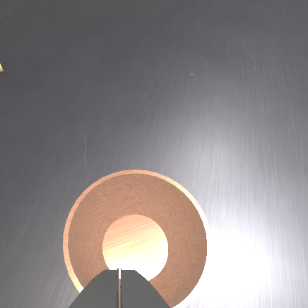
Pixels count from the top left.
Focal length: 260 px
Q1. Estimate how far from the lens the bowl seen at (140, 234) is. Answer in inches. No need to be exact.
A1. 7 in from the camera.

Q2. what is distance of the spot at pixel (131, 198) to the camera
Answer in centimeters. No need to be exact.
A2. It's about 19 cm away.

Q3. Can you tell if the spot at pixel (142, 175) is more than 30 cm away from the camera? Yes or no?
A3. No

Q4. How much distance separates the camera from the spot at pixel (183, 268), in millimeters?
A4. Maybe 170 mm.

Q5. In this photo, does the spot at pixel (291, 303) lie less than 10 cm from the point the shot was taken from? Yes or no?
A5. No

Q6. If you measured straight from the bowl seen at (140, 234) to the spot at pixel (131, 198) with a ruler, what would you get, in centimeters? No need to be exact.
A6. approx 3 cm

